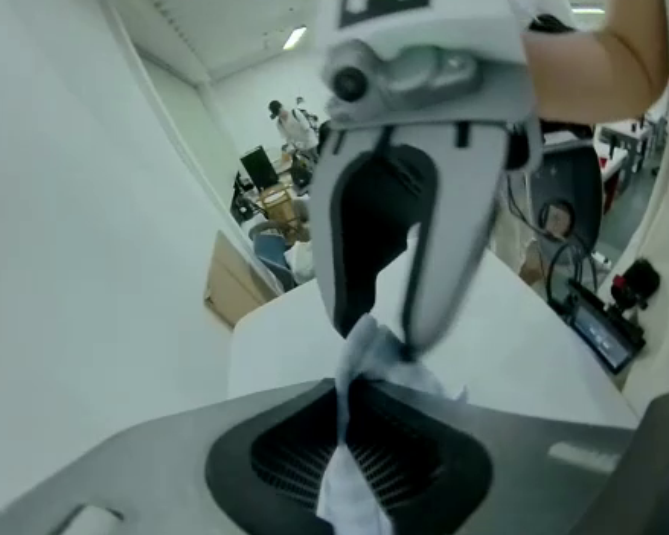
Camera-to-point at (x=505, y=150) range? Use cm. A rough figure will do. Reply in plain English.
Seen from the camera, the point at (x=505, y=150) lies at a depth of 8 centimetres.
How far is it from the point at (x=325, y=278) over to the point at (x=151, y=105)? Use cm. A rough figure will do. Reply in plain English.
A string stretched from the point at (x=325, y=278) to the point at (x=151, y=105) would measure 157 centimetres.
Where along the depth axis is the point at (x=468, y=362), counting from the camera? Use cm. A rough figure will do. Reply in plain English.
The distance between the lens and the point at (x=468, y=362) is 30 centimetres.
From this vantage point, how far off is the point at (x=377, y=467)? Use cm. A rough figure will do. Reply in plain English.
The depth of the point at (x=377, y=467) is 6 centimetres.
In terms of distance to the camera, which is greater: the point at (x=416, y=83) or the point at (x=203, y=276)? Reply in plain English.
Checking the point at (x=416, y=83) against the point at (x=203, y=276), the farther from the camera turns out to be the point at (x=203, y=276).
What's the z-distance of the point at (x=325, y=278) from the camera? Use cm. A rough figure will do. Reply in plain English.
The depth of the point at (x=325, y=278) is 13 centimetres.
